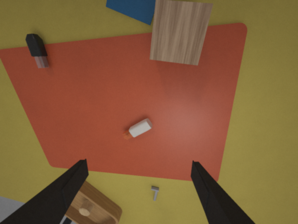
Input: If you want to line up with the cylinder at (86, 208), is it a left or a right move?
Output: Left.
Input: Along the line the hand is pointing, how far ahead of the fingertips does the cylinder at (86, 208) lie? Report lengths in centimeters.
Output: 11.3 cm.
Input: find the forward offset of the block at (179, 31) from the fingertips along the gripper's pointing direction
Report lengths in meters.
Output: 0.026 m.
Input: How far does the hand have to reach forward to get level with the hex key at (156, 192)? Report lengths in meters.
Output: 0.096 m.
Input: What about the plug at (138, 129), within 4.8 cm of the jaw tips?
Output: No.
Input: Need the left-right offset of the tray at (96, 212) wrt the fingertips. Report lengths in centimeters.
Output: 12.3 cm left.
